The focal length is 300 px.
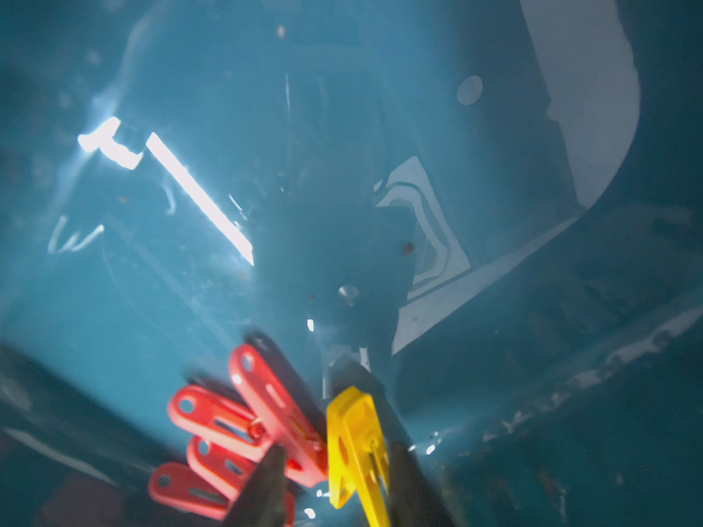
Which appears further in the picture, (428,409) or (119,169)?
(428,409)

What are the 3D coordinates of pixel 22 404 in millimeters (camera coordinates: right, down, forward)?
(-101, 40, 85)

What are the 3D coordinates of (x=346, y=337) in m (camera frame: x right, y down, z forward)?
(-0.002, 0.019, 0.082)

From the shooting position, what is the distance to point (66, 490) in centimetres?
8.9

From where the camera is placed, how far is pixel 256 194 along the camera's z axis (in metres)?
0.07

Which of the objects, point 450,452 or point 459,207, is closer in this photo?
point 459,207

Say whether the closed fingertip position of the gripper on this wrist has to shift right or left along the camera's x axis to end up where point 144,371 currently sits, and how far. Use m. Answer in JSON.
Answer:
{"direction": "left", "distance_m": 0.061}

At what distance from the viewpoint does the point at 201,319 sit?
0.08 m

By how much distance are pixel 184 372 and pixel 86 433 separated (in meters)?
0.05

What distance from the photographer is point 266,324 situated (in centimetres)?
7.9

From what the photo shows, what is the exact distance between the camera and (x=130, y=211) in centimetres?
6.7

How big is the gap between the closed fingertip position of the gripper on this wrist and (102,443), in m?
0.08

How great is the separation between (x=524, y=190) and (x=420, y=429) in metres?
0.08

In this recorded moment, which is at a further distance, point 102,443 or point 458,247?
point 102,443

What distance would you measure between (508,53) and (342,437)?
90 mm

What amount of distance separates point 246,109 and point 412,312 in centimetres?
5.9

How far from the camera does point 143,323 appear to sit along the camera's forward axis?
0.262ft

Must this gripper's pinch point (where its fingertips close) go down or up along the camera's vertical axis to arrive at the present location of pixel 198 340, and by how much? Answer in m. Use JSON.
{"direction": "up", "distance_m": 0.033}

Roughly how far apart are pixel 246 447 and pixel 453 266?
79mm

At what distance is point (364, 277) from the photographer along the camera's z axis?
74 millimetres

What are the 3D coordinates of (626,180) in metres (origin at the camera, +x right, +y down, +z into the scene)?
(0.059, -0.017, 0.067)

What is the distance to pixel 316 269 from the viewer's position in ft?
0.24

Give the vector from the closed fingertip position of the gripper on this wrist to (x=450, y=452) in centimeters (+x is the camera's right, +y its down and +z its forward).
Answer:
(3.6, 0.4, 0.4)

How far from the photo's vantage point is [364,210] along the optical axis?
68 millimetres

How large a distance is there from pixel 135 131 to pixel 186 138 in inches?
0.44
